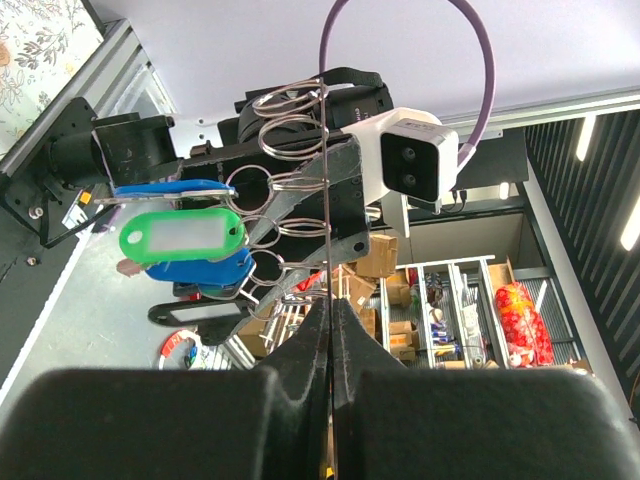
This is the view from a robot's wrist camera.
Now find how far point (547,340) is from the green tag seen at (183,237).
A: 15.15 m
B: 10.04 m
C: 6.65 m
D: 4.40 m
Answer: D
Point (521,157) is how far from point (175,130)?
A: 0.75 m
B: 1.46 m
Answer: A
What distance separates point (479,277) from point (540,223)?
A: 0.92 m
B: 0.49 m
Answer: A
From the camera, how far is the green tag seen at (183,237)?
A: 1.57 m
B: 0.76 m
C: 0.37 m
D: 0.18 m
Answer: D
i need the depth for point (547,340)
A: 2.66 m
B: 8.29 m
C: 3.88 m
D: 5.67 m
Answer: C
